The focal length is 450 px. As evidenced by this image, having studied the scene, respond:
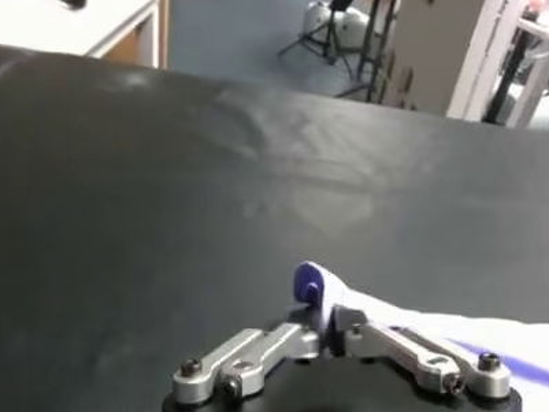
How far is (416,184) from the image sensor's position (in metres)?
0.396

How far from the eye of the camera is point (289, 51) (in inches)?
134.76

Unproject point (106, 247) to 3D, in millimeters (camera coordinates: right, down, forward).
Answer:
(-101, 25, 280)

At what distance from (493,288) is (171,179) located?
0.244 meters

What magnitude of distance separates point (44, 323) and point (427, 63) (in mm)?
1429

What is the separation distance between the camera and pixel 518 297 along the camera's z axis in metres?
0.292

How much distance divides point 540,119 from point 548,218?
2688mm

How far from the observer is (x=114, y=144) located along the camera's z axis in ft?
1.235

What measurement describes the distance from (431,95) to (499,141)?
0.943 meters

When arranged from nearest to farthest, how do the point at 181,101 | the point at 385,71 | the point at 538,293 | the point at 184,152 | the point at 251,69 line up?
the point at 538,293, the point at 184,152, the point at 181,101, the point at 385,71, the point at 251,69

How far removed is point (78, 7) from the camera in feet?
2.211

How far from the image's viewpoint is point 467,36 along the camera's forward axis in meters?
1.163

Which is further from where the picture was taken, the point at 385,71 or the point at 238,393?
the point at 385,71

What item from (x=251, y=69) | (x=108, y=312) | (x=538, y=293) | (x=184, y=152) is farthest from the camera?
(x=251, y=69)

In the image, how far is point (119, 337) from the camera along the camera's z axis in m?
0.229

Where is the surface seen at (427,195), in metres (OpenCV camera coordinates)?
(0.134, -0.009, 0.383)

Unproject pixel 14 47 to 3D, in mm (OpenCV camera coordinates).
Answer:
(-280, -172, 507)

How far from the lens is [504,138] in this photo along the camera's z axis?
1.669 ft

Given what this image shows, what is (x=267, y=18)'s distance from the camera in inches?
161.91

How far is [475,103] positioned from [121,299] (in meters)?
1.228

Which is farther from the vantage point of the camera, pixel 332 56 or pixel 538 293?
pixel 332 56

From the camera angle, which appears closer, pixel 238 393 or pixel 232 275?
pixel 238 393

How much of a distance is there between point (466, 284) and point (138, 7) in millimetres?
733
